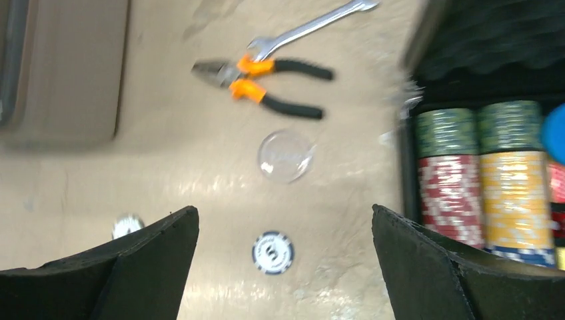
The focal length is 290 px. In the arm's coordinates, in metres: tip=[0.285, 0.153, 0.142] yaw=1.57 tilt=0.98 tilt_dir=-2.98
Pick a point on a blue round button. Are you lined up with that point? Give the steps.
Blue round button: at (552, 147)
Spot straight below the gripper: (318, 211)
Gap right in the picture ≈ 0.172 m
Gap up in the picture ≈ 0.045 m
Picture right, in the arm's axes = (cos(yaw), sin(yaw)) = (cos(1.57), sin(1.57)) = (0.001, 1.000)
Picture up, in the arm's axes = (-sin(yaw), cos(yaw)) = (-1.000, 0.001)
Move = gap right × picture right + gap up × picture up = 0.172 × (0.001, 1.000) + 0.045 × (-1.000, 0.001) = (-0.045, 0.172) m
New position = tip + move = (0.285, 0.153) + (-0.045, 0.172) = (0.240, 0.325) m
Length of the move = √((-0.045)² + 0.172²) = 0.178 m
Lined up (within 0.02 m)? 0.178 ≥ 0.02, so no
